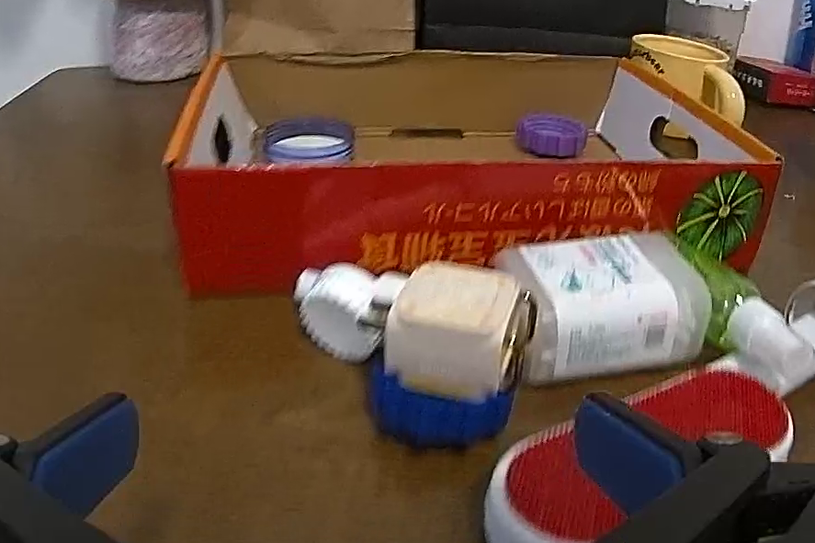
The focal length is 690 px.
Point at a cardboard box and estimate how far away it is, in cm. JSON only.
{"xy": [441, 183], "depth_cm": 31.3}
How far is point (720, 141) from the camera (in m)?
0.383
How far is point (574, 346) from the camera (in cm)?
25.9
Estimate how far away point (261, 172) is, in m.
0.306
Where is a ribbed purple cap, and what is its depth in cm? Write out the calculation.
Location: (558, 137)
Edge pixels: (515, 130), (585, 142)
Apparent size = √((585 − 515)² + (142 − 130)²) = 71 px
Real size ≈ 5.4 cm
Distance from the camera = focal length × real size ÷ apparent size = 690 × 5.4 ÷ 71 = 52.5 cm
